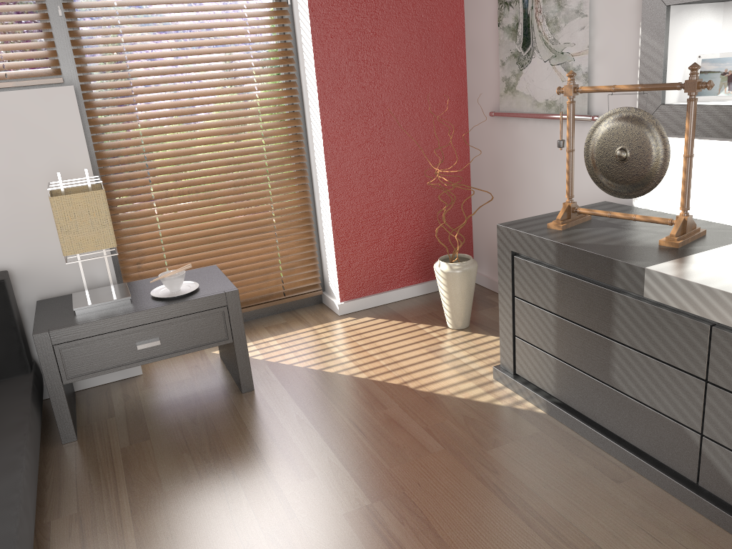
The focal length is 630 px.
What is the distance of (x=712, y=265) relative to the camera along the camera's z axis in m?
1.62

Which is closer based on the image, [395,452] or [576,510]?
[576,510]

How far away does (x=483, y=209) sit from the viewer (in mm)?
3273

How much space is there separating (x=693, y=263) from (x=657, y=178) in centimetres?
33

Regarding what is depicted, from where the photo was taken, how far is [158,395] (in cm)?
253

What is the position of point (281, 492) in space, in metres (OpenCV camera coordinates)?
(-0.25, 0.64, 1.87)

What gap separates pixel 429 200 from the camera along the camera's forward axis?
3.25 m

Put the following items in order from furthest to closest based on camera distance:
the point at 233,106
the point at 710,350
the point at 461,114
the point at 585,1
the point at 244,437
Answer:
1. the point at 461,114
2. the point at 233,106
3. the point at 585,1
4. the point at 244,437
5. the point at 710,350

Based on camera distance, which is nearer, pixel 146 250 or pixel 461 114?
pixel 146 250

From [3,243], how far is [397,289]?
1782 mm

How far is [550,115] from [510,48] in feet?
1.29

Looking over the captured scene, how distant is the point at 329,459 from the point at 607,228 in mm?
1158

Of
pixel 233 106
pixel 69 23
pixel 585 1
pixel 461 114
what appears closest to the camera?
pixel 585 1

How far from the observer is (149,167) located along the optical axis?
9.20 feet

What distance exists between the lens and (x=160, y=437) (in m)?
2.23

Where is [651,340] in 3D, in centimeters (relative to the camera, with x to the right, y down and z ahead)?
(76, 18, 169)

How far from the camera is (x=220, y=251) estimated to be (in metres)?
3.05

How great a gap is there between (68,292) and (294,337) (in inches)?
38.8

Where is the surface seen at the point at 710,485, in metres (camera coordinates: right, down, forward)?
(0.87, 0.53, 1.61)

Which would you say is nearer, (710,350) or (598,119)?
(710,350)

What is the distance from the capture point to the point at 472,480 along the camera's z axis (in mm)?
1850

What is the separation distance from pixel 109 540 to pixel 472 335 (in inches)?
65.1

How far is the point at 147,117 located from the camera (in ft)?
9.03
